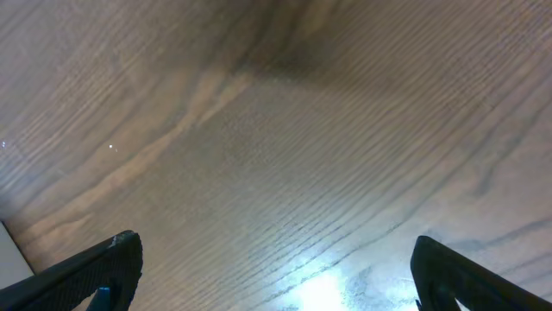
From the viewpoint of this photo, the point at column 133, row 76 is 10 inches away.
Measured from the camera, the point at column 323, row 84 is 9 inches away.
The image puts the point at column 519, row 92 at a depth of 8 inches.
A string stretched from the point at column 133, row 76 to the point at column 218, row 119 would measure 4 inches.
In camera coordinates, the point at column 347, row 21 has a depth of 9 inches.
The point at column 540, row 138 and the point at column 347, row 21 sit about 7 inches from each other.
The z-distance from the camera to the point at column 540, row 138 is 8 inches.
